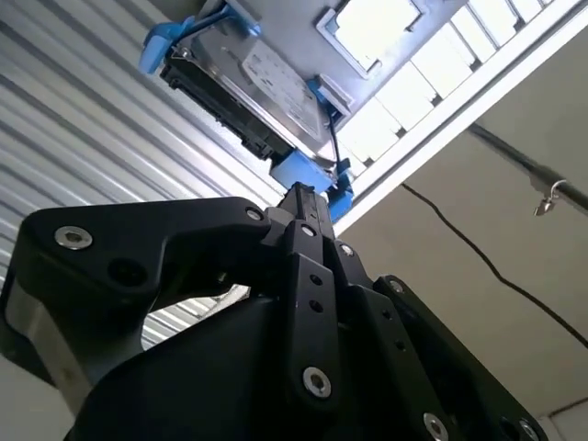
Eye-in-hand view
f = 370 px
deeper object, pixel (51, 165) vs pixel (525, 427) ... pixel (51, 165)
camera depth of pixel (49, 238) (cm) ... 6.9
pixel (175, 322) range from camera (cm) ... 47.0
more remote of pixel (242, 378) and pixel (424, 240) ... pixel (424, 240)
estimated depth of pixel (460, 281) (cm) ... 148.7
